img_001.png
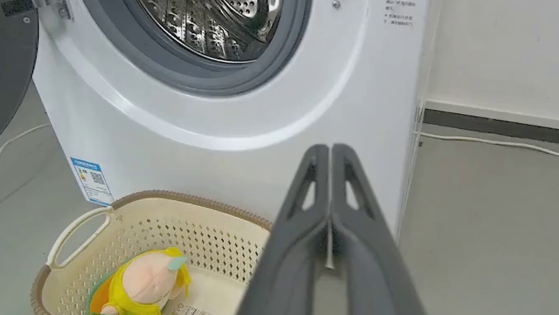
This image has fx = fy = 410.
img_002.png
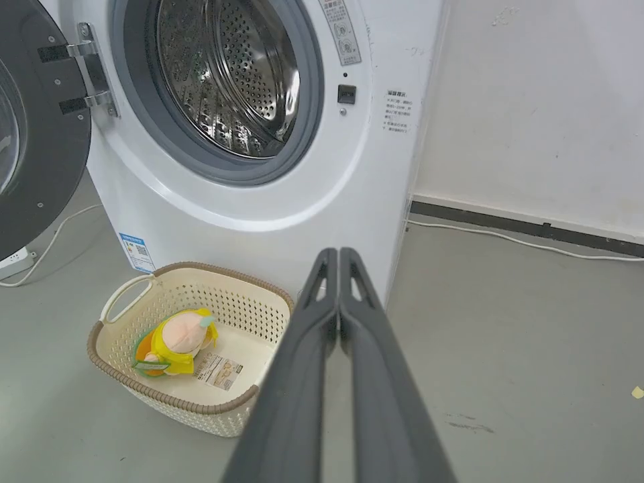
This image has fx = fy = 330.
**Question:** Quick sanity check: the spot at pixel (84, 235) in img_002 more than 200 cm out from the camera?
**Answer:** No.

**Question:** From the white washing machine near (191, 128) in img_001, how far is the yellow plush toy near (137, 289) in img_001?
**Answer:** About 23 cm.

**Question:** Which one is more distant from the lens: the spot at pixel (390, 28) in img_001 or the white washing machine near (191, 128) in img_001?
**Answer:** The white washing machine near (191, 128) in img_001 is more distant.

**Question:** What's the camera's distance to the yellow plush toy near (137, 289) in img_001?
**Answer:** Its depth is about 55 cm.

